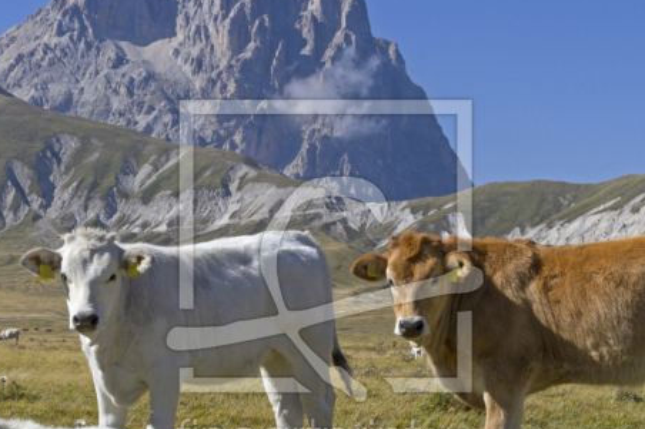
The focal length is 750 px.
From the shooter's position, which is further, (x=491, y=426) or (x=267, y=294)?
(x=267, y=294)

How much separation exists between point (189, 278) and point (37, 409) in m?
6.46

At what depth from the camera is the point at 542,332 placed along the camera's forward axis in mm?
7515

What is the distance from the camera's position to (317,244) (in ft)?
34.0

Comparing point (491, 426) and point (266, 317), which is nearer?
point (491, 426)

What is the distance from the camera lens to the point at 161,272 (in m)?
8.25

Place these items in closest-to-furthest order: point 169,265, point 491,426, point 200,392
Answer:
point 491,426
point 169,265
point 200,392

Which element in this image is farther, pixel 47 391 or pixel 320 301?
pixel 47 391

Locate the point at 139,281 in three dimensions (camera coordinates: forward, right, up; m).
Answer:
(7.95, -1.96, -0.72)

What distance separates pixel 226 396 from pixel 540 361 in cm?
905

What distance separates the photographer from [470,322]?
7891 mm

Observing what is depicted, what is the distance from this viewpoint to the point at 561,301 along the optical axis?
24.6ft

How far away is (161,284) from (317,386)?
2325 mm

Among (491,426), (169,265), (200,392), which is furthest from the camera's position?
(200,392)

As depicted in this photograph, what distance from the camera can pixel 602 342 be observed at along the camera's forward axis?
7.15 meters

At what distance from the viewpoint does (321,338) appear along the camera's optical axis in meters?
9.47

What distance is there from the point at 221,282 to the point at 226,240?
0.99 metres

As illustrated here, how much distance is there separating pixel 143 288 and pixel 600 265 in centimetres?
473

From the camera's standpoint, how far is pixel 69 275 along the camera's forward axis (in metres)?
7.46

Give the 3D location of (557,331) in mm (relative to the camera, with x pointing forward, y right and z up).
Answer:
(7408, 2358, -1179)

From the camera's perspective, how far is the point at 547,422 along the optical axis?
1195 centimetres

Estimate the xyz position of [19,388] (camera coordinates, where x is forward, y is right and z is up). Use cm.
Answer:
(1580, -653, -375)

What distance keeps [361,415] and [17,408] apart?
20.5 ft
